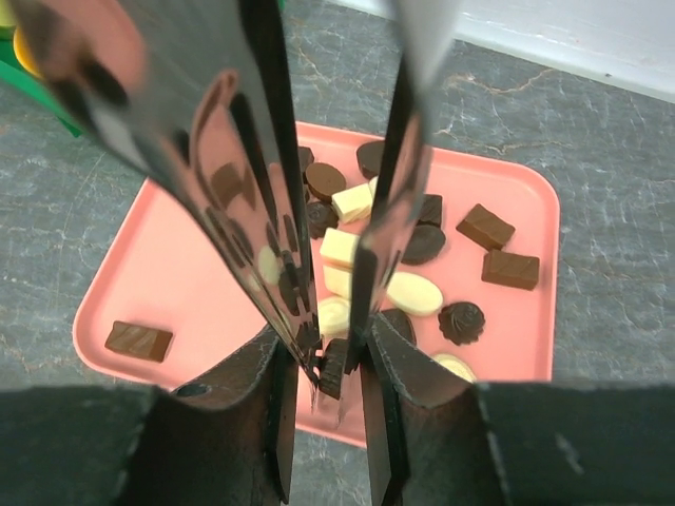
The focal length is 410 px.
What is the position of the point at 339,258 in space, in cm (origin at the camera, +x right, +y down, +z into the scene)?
(0.2, 0.3, 28.0)

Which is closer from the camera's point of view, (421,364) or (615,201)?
(421,364)

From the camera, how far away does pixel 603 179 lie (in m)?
0.323

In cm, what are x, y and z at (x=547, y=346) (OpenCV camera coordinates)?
(13.8, 6.0, 26.5)

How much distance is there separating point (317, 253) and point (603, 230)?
0.701 feet

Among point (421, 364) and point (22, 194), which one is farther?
point (22, 194)

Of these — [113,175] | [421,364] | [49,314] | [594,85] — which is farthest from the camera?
[594,85]

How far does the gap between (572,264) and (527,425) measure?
0.996ft

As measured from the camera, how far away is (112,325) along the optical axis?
282mm

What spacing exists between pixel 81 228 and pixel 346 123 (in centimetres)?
22.7

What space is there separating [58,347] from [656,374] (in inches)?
15.58

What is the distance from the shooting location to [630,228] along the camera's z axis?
305mm

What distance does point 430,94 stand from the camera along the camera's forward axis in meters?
0.363

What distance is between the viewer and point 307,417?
0.254 m

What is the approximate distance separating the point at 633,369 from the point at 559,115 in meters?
0.212

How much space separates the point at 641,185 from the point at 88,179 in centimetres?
44.3

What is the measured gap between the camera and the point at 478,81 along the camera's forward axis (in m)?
0.367

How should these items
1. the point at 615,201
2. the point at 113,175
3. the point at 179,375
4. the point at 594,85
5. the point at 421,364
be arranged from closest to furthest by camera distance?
1. the point at 421,364
2. the point at 179,375
3. the point at 615,201
4. the point at 113,175
5. the point at 594,85

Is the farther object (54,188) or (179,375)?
(54,188)

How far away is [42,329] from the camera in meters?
0.284

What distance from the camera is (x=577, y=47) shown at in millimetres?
374

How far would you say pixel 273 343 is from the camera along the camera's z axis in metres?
0.104

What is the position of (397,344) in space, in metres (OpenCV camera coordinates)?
(0.016, 0.023, 0.105)
